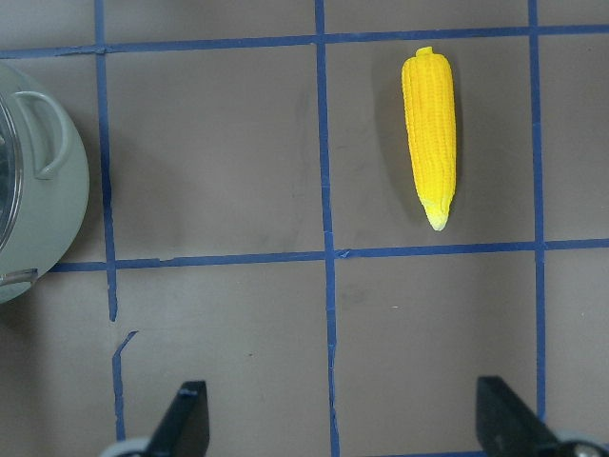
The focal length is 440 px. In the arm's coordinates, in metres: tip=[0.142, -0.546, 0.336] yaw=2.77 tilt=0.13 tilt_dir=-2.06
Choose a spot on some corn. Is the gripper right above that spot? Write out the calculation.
Corn: at (425, 71)
Spot straight below the gripper: (315, 288)
Gap right in the image ≈ 0.113 m
Gap up in the image ≈ 0.220 m
Image right, in the arm's axes = (cos(yaw), sin(yaw)) = (cos(2.77), sin(2.77)) = (-0.932, 0.363)
Image up, in the arm's axes = (-sin(yaw), cos(yaw)) = (-0.363, -0.932)
Move = gap right × image right + gap up × image up = 0.113 × (-0.932, 0.363) + 0.220 × (-0.363, -0.932) = (-0.185, -0.164) m
Target = tip + move = (0.142, -0.546) + (-0.185, -0.164) = (-0.043, -0.710) m
Length of the move = √((-0.185)² + (-0.164)²) = 0.247 m
Lined up (within 0.02 m)? 0.247 ≥ 0.02, so no
